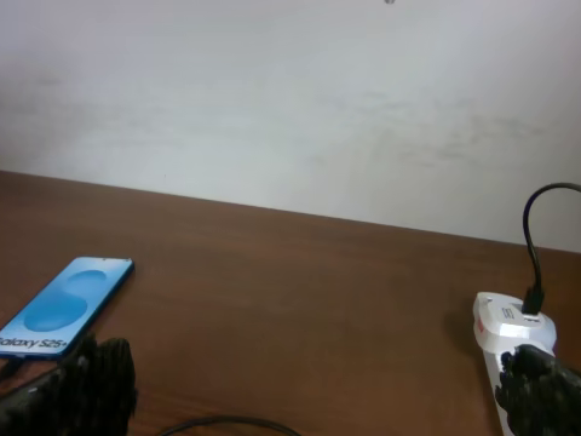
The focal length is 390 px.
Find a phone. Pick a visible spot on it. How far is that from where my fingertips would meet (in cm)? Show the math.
Where the fingertips would meet: pixel (323, 361), depth ≈ 9.5 cm
Phone: pixel (35, 337), depth ≈ 36.8 cm
Forward = object depth − fingertip depth = 36.8 − 9.5 = 27.3 cm
Right of the fingertips ≈ -27.3 cm
Down from the fingertips ≈ 7.9 cm
Total distance = √(forward² + right² + down²) = √(27.3² + (-27.3)² + 7.9²) = 39.4 cm
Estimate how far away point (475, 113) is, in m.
0.57
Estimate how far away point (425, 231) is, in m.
0.66
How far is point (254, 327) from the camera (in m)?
0.42
